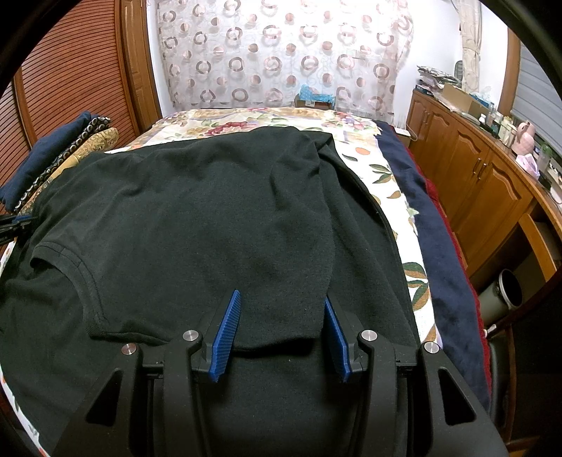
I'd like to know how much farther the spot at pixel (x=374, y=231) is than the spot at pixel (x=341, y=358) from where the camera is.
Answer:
Estimated 8.1 centimetres.
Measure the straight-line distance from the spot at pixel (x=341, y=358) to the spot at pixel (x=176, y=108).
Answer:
Somewhere around 254.5 centimetres.
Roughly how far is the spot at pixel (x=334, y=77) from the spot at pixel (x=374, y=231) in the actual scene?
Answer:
195.0 centimetres or so.
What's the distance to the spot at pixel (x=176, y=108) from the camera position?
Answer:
About 183.8 centimetres from the camera.
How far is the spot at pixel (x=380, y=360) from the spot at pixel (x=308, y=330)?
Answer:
I get 4.0 centimetres.
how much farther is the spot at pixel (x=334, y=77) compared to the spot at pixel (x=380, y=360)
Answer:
About 139.5 centimetres.
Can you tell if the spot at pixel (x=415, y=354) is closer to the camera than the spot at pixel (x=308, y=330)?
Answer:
yep
